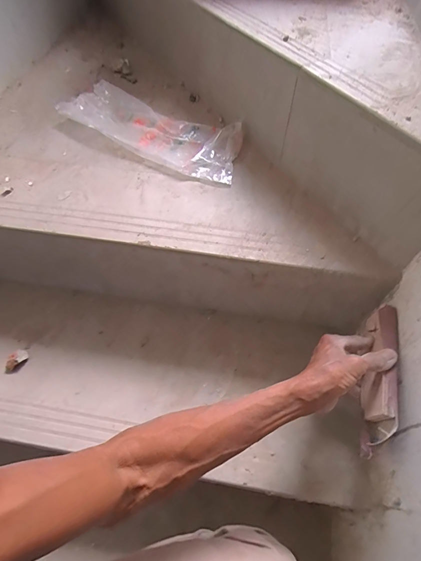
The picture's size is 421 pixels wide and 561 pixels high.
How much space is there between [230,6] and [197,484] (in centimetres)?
88.1

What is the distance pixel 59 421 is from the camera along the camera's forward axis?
50.8cm

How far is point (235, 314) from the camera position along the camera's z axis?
1.994 feet

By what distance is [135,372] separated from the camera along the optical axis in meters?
0.55

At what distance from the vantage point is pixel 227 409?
0.36 meters

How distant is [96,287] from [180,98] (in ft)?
1.51

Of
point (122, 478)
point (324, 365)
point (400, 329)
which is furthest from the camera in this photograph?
point (400, 329)

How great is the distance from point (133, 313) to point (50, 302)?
0.572ft

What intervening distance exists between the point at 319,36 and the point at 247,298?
17.29 inches

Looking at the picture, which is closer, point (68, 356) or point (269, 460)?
point (269, 460)

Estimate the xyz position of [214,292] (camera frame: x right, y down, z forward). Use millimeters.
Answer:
(8, 22, 575)

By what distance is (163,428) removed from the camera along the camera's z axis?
1.103 feet

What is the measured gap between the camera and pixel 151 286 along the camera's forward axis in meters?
0.59

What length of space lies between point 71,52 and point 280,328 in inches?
33.42

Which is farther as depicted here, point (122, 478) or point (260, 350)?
point (260, 350)

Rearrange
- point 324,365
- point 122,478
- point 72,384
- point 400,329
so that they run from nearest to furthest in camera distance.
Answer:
point 122,478 < point 324,365 < point 400,329 < point 72,384

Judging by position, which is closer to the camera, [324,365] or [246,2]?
[324,365]

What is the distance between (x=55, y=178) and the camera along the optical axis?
1.839 feet

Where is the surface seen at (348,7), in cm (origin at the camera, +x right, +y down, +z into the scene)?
(24.7, -49.0, 57.0)

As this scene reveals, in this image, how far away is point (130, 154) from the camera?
0.60 meters

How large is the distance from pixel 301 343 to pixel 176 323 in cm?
24.0

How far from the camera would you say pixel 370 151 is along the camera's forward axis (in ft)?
1.35

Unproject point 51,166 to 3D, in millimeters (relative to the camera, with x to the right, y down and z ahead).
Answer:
(-289, -207, 578)
